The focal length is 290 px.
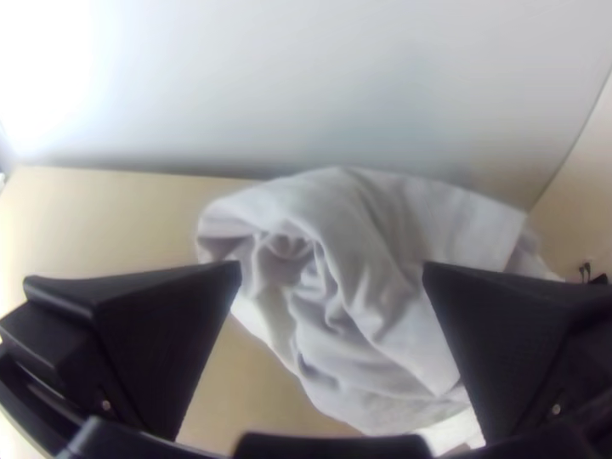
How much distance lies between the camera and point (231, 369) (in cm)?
30.5

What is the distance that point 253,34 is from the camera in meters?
0.347

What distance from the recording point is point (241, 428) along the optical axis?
0.871ft

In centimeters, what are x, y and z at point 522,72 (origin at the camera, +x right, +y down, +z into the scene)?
(34.1, -24.1, 31.7)

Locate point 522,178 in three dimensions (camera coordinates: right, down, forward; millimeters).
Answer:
(468, -100, 501)

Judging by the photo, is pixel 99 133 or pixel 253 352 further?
pixel 99 133

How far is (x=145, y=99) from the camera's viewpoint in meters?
0.464

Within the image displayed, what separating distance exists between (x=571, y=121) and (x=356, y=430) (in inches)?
24.65

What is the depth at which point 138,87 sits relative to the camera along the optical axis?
0.439m

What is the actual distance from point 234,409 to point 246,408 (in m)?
0.015

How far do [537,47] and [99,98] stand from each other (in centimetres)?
83.0

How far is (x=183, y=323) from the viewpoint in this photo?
0.232 ft

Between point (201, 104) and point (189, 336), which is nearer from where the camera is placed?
point (189, 336)

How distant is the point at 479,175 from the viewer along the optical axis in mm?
515

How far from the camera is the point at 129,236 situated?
16.09 inches

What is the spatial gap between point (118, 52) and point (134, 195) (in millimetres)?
264

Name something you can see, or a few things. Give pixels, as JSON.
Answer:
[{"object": "grey cloth", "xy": [359, 314]}]

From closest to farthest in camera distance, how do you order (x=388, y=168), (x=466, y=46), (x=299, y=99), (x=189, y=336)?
1. (x=189, y=336)
2. (x=466, y=46)
3. (x=299, y=99)
4. (x=388, y=168)
